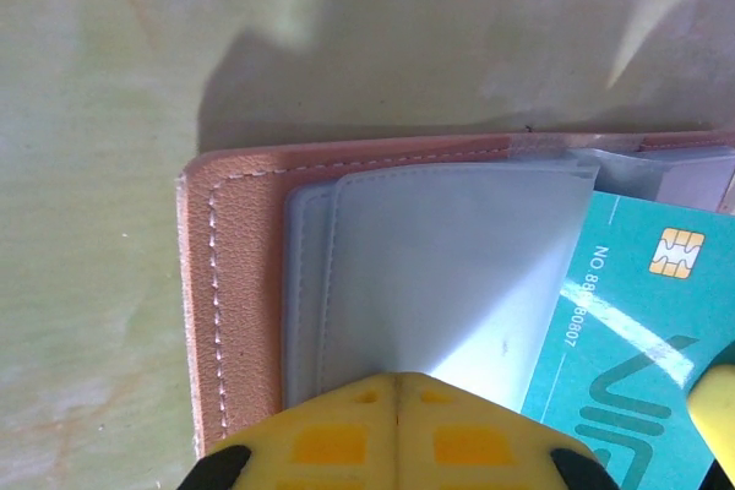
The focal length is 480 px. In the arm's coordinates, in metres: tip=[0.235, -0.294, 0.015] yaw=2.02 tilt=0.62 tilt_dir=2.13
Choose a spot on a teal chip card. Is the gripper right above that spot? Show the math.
Teal chip card: at (638, 327)
Going straight down, the gripper lands at: (397, 368)
Gap right in the image ≈ 0.056 m
Gap up in the image ≈ -0.004 m
Image right, in the arm's axes = (cos(yaw), sin(yaw)) = (cos(2.02), sin(2.02)) = (-0.434, 0.901)
Image up, in the arm's axes = (-sin(yaw), cos(yaw)) = (-0.901, -0.434)
Move = gap right · image right + gap up · image up = 0.056 · (-0.434, 0.901) + (-0.004) · (-0.901, -0.434) = (-0.021, 0.052) m
Goal = tip + move = (0.235, -0.294) + (-0.021, 0.052) = (0.214, -0.242) m
Distance to move = √((-0.021)² + 0.052²) = 0.056 m
Lined up (within 0.02 m)? 0.056 ≥ 0.02, so no
